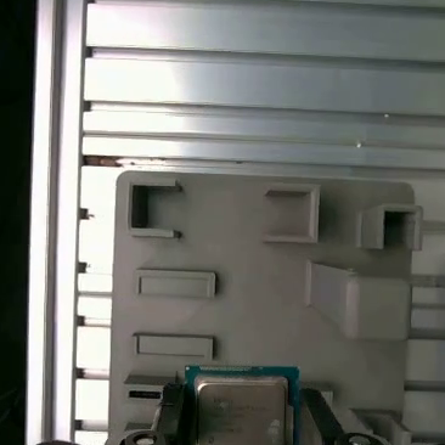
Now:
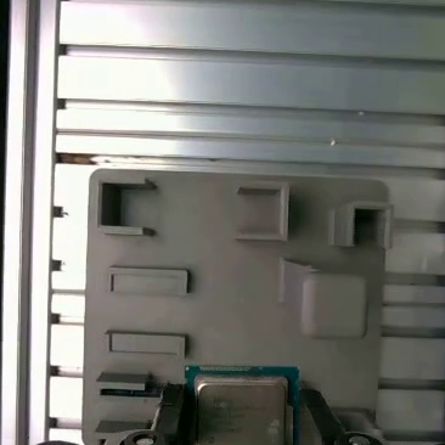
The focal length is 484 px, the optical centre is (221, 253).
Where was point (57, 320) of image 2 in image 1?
[83, 322]
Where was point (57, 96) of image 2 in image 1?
[84, 98]
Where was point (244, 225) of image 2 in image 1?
[271, 227]
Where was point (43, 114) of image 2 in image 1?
[69, 116]
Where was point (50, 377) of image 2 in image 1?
[76, 379]
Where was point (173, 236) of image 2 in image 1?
[199, 238]
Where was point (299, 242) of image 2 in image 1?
[326, 244]
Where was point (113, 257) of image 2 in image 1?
[141, 259]
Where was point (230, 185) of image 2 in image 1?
[259, 187]
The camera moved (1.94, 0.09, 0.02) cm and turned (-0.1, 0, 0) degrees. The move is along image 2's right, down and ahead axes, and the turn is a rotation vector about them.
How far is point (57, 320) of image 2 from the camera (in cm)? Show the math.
Match in image 1: (83, 322)
Lens distortion: small
With the camera's turn undone = (83, 322) rotated by (0.1, 0, 0) degrees = (83, 321)
Parallax in x = 83 - 57 = 26 px
Pixels from centre = 83 - 221 = -138 px
Depth = (focal length * move right - pixels from centre * move ahead) / parallax = (484 * 1.94 - (-138) * 0.02) / 26 = (938.96 - (-2.76)) / 26 = 941.72 / 26 = 36.2 cm
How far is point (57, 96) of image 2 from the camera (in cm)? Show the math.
Match in image 1: (84, 98)
Lens distortion: small
With the camera's turn undone = (84, 98) rotated by (0.1, 0, 0) degrees = (84, 97)
Parallax in x = 84 - 57 = 27 px
Pixels from centre = 84 - 221 = -137 px
Depth = (focal length * move right - pixels from centre * move ahead) / parallax = (484 * 1.94 - (-137) * 0.02) / 27 = (938.96 - (-2.74)) / 27 = 941.7 / 27 = 34.9 cm
